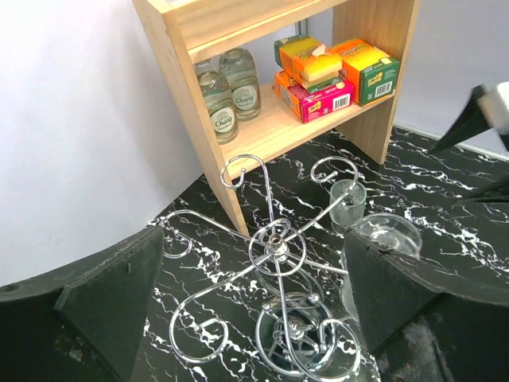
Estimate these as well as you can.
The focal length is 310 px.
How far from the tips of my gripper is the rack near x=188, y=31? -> 30.7 cm.
